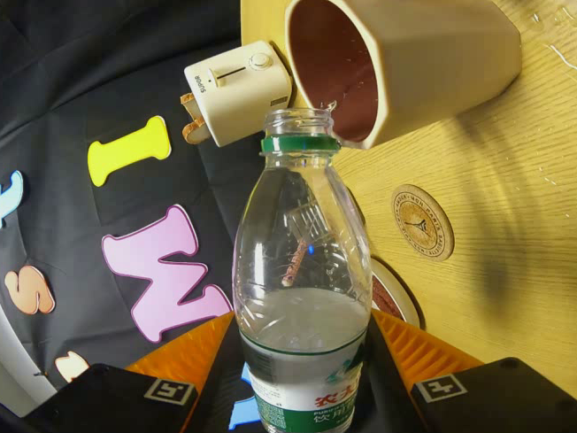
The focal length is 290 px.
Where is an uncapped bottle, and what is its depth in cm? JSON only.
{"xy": [302, 282], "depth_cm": 10.3}
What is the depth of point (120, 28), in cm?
61.9
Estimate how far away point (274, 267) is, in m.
0.104
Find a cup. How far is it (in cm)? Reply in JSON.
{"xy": [415, 65], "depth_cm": 9.9}
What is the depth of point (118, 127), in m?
0.731
